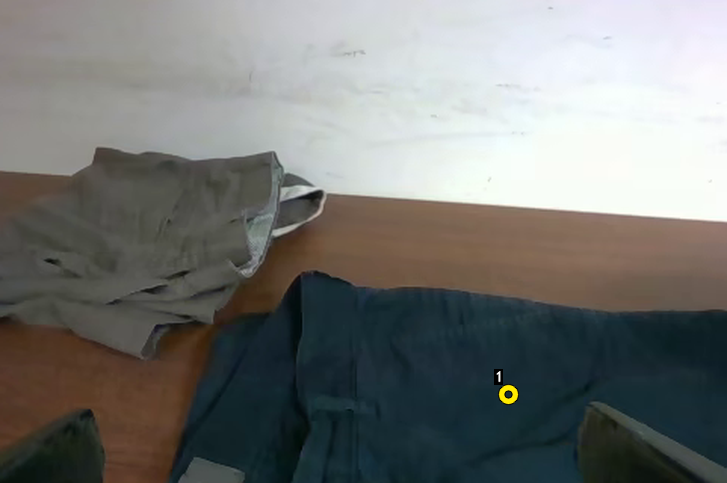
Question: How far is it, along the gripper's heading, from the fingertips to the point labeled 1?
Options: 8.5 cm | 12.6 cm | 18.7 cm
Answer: 18.7 cm

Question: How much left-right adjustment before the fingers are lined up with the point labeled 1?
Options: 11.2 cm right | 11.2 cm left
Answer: 11.2 cm right

